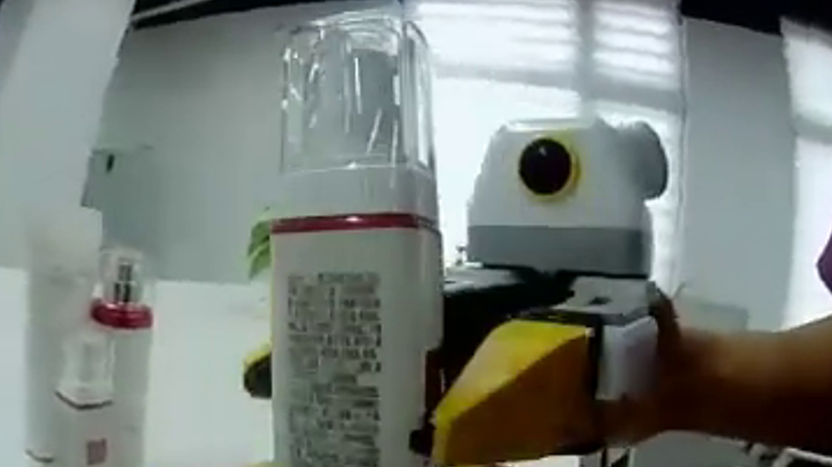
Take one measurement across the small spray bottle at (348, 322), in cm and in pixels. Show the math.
Actual size ~ 3.1 cm
Edge pixels: (273, 322), (440, 322)
Apparent size = 440 - 273 = 167 px
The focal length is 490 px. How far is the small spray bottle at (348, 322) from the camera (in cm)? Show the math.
Distance from the camera = focal length * actual size / apparent size = 490 * 3.1 / 167 = 9.1 cm
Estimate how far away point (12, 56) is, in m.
2.15
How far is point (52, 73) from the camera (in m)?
2.34
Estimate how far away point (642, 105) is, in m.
2.17
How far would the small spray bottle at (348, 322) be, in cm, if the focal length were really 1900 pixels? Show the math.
Distance from the camera = focal length * actual size / apparent size = 1900 * 3.1 / 167 = 35.3 cm
